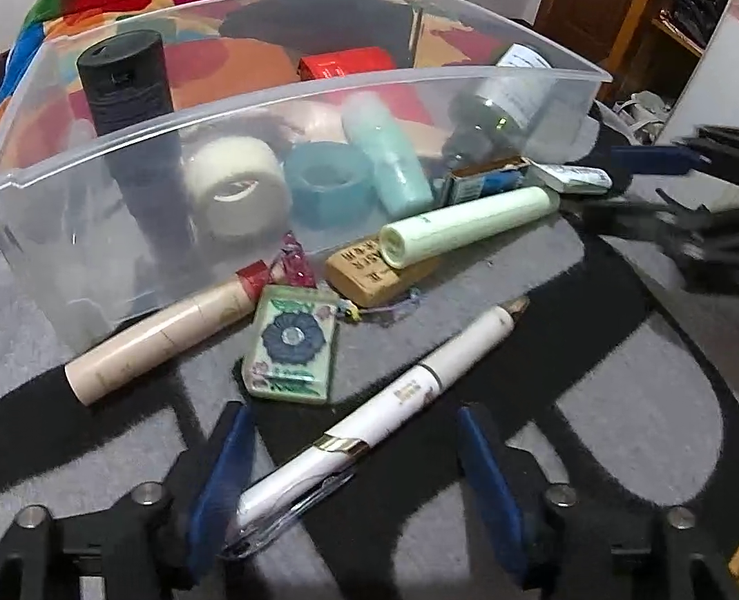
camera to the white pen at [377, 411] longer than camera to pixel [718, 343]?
No
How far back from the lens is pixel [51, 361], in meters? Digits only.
0.122
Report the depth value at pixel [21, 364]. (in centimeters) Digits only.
11.8
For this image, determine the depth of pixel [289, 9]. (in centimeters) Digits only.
21.0
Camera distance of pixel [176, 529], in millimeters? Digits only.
65
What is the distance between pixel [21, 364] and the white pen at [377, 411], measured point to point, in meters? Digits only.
0.133
